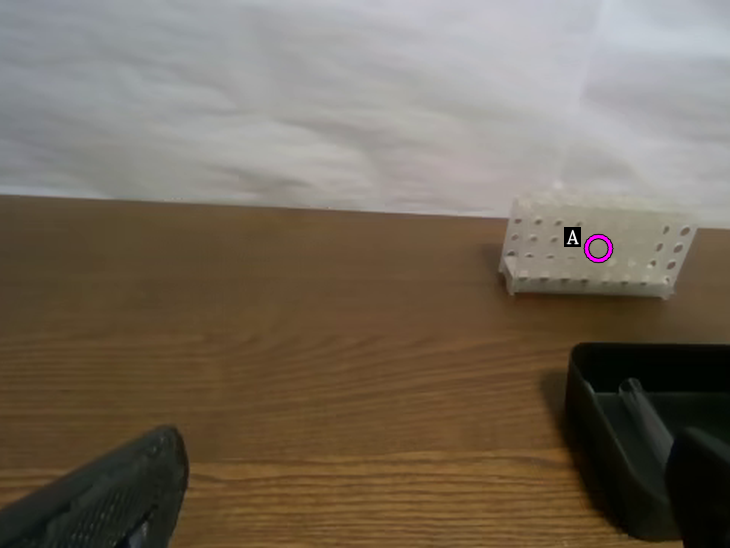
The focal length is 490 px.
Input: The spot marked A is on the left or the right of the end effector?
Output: The answer is right.
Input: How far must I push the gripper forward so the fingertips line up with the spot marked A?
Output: Around 38.2 cm forward.
